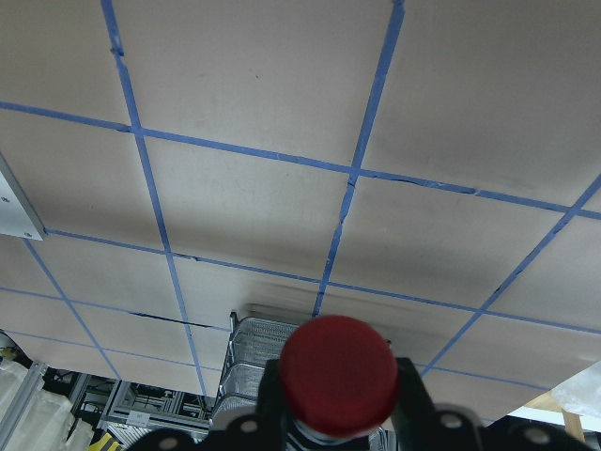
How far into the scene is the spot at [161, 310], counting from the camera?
82.0 cm

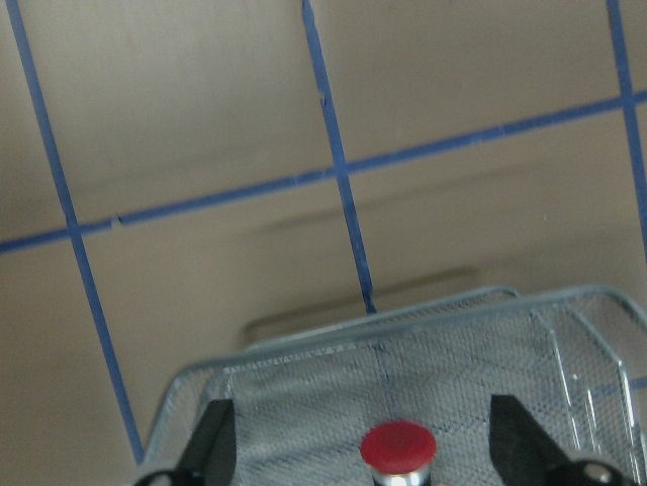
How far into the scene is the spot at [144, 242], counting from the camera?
40.4 cm

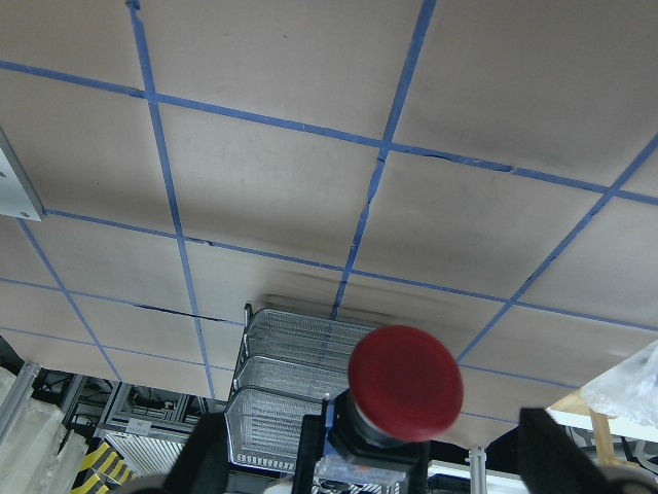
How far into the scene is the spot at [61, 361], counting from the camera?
118.4 cm

